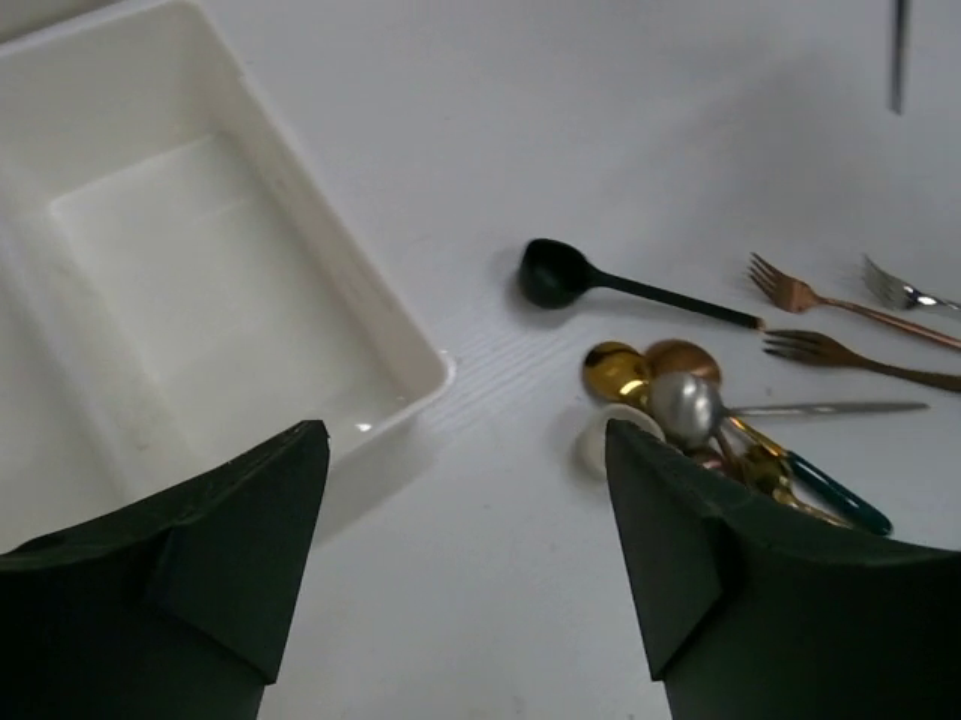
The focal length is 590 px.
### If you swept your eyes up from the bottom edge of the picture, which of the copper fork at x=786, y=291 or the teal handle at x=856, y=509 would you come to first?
the teal handle

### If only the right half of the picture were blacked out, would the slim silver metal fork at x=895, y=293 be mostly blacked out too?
yes

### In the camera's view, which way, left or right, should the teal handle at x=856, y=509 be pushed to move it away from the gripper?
right

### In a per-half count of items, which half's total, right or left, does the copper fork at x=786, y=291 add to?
right

